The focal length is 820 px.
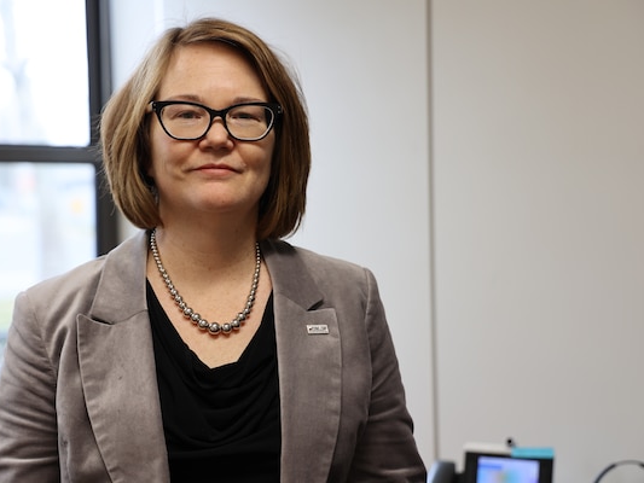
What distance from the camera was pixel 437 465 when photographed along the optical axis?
2.30 metres

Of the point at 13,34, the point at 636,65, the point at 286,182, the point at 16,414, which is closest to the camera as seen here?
the point at 16,414

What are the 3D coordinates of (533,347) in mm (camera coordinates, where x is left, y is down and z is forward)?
(-669, 335, 2603)

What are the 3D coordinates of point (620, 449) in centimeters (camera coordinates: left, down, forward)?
(-91, 64, 252)

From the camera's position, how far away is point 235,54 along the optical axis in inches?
51.2

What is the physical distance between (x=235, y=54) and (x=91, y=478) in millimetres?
677

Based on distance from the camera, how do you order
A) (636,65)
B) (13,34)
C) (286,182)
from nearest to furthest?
(286,182) → (636,65) → (13,34)

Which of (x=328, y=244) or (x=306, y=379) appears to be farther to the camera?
(x=328, y=244)

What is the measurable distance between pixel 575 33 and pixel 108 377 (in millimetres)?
1909

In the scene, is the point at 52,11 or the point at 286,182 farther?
the point at 52,11

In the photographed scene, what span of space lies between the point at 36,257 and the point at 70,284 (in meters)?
1.92

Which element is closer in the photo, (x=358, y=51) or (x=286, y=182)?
(x=286, y=182)

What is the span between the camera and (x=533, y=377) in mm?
2605

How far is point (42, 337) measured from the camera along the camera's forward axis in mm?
1213

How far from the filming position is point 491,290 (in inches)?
104

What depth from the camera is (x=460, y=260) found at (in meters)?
2.67

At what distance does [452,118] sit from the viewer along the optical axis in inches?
105

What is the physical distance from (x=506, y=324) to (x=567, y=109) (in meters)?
0.70

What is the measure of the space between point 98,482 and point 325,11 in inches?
77.0

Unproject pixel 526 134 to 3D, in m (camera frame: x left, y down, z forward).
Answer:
(-0.64, -0.34, 2.58)

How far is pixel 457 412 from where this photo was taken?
2.69 m

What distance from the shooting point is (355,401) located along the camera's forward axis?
4.25 ft

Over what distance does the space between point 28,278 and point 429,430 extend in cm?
157
